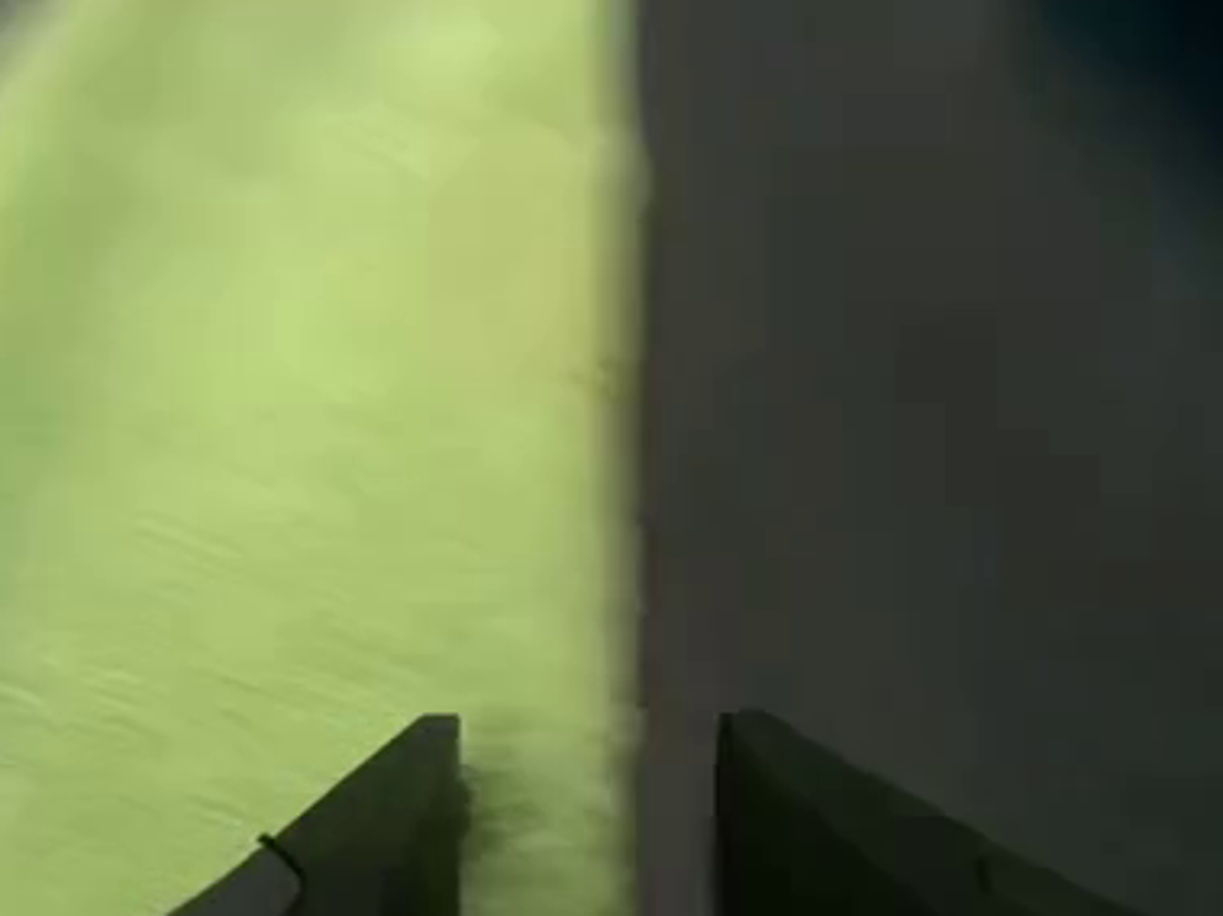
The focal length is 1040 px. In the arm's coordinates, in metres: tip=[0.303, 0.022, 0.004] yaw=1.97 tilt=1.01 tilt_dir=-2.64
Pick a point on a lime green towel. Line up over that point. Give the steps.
Lime green towel: at (140, 507)
Where the gripper would land: (596, 794)
Offset right in the image: about -0.059 m
Offset up in the image: about 0.042 m
Image right, in the arm's axes = (cos(yaw), sin(yaw)) = (cos(1.97), sin(1.97)) = (-0.389, 0.921)
Image up, in the arm's axes = (-sin(yaw), cos(yaw)) = (-0.921, -0.389)
Move = offset right * image right + offset up * image up = -0.059 * (-0.389, 0.921) + 0.042 * (-0.921, -0.389) = (-0.016, -0.071) m
Target = tip + move = (0.303, 0.022) + (-0.016, -0.071) = (0.287, -0.049) m
Distance to move = sqrt((-0.016)^2 + (-0.071)^2) = 0.073 m
Lined up to begin with (within 0.02 m)? 0.073 >= 0.02, so no
